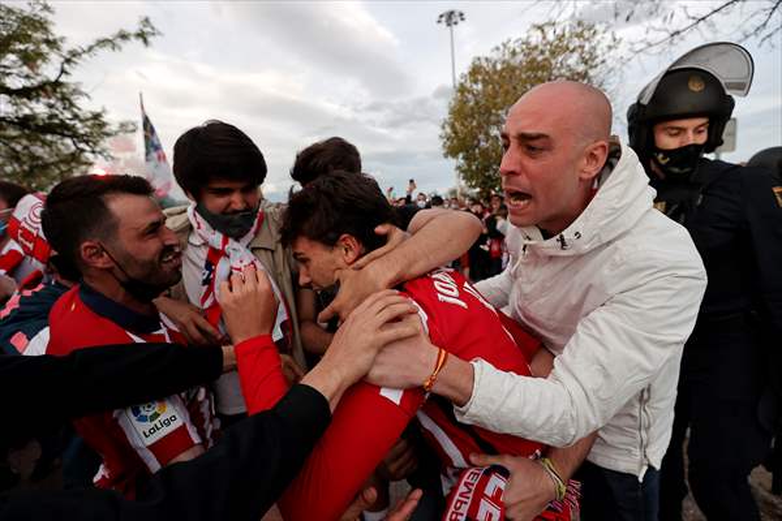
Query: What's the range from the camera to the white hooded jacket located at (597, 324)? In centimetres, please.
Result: About 80.2 cm.
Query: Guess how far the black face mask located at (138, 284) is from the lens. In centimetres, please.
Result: About 100.0 cm.
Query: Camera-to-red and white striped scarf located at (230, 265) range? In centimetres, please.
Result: About 113.5 cm.
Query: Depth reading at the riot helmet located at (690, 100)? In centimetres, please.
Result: About 126.6 cm.
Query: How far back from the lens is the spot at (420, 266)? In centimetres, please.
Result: About 90.0 cm.
